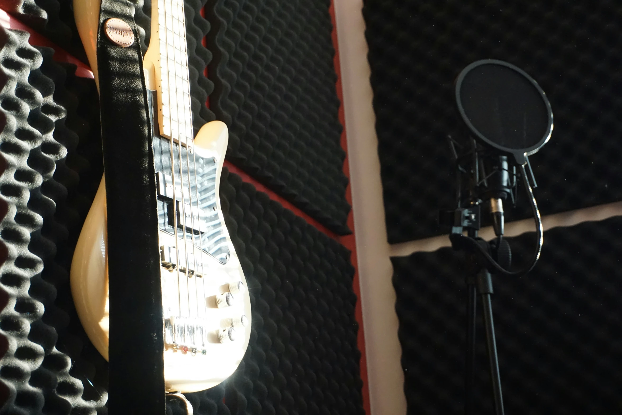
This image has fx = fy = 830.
1. What depth would a depth sensor at the camera report for the guitar pickup at (183, 258) (m)? Roughly is fine. Number only.
1.6
